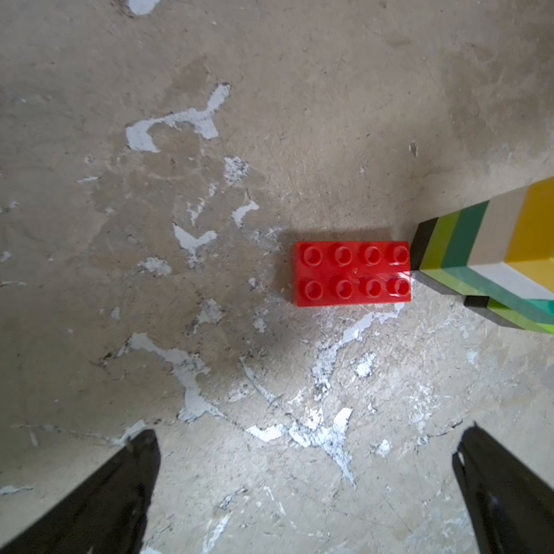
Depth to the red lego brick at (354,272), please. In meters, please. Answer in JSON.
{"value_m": 0.165}

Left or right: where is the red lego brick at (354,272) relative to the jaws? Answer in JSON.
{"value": "right"}

